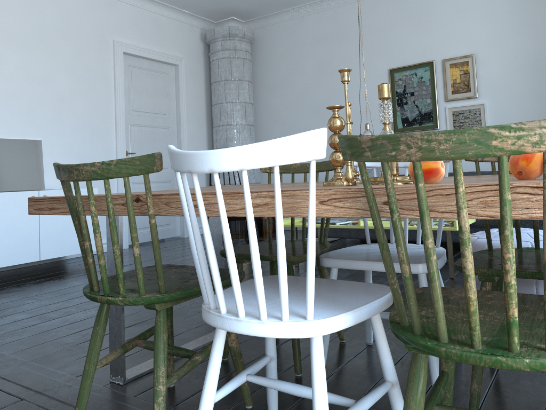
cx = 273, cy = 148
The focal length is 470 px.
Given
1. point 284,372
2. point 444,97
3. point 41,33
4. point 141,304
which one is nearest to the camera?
point 141,304

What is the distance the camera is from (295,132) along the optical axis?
6617 mm

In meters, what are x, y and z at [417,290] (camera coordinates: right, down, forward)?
(0.37, 0.36, 1.20)

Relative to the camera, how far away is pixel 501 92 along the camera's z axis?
5.14 metres

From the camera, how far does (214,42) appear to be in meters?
6.68

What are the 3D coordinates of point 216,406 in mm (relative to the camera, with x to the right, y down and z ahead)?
(-187, 853, 1557)

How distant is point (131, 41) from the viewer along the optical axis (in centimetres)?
584

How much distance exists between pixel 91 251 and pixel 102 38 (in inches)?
183

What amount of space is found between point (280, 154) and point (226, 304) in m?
0.44

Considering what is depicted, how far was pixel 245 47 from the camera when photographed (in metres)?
6.69

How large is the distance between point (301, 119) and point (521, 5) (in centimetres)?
296

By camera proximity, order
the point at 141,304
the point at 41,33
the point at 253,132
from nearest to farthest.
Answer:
the point at 141,304
the point at 41,33
the point at 253,132

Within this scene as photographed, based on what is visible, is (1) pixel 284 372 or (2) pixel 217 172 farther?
(1) pixel 284 372

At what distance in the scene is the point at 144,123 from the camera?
19.6ft

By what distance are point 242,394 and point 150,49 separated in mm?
5177

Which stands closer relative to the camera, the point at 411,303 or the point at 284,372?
the point at 411,303

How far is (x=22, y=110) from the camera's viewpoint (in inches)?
183

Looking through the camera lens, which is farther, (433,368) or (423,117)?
(423,117)

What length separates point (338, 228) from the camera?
4933mm

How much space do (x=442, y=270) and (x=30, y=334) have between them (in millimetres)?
2722

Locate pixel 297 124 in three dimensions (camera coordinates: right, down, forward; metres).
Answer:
(0.34, -0.34, 6.61)

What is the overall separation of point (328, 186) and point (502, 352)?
0.71 metres

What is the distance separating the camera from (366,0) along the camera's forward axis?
19.9ft
